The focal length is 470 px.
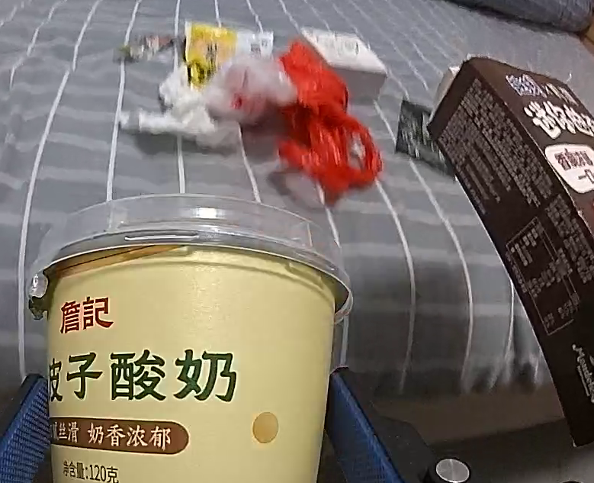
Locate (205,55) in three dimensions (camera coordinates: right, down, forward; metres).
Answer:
(-0.080, -0.178, 0.416)

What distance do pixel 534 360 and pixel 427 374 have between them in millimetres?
116

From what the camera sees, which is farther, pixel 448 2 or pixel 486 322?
pixel 448 2

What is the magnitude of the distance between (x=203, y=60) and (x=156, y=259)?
0.37 metres

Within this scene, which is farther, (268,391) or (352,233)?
(352,233)

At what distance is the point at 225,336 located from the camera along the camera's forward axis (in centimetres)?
8.5

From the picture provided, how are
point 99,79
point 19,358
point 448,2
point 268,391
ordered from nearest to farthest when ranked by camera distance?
point 268,391 < point 19,358 < point 99,79 < point 448,2

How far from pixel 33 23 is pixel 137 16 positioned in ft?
0.39

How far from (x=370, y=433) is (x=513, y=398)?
17.51 inches

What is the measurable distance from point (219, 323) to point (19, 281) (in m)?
0.19

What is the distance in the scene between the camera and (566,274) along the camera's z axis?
14.5cm

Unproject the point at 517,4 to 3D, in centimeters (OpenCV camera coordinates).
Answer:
(61.7, -61.1, 103.3)

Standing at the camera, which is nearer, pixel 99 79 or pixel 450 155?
pixel 450 155

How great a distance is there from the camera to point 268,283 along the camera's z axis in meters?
0.09

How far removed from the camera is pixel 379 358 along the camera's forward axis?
0.942 feet

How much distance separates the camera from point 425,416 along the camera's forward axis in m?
0.42

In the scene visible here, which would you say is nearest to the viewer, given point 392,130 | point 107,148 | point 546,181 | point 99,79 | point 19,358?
point 546,181

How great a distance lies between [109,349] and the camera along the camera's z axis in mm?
82

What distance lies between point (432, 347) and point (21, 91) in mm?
363

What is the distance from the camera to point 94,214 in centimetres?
8.9

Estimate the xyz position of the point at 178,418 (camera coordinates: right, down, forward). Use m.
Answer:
(-0.021, 0.032, 0.079)

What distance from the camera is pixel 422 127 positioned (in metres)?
0.45

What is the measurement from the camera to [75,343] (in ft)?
0.28
